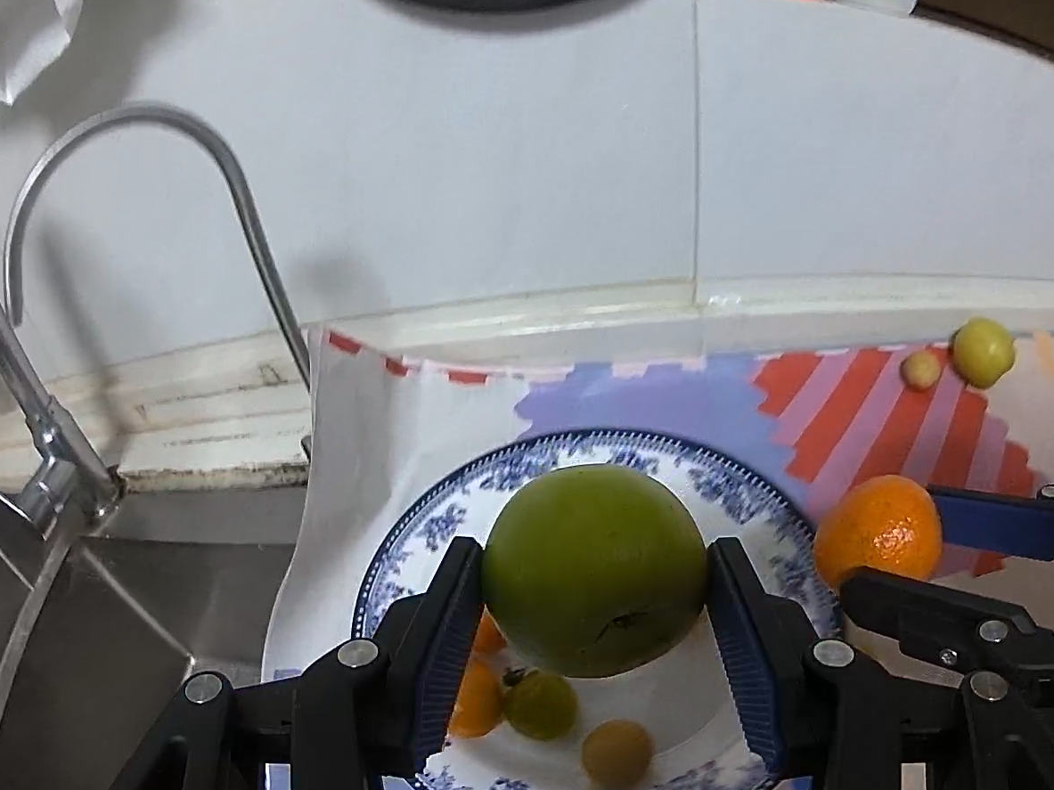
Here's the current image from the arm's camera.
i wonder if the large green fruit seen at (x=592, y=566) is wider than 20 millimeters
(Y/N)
Y
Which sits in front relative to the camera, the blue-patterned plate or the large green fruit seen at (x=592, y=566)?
The large green fruit
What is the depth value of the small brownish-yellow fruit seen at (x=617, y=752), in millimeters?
Approx. 165 millimeters
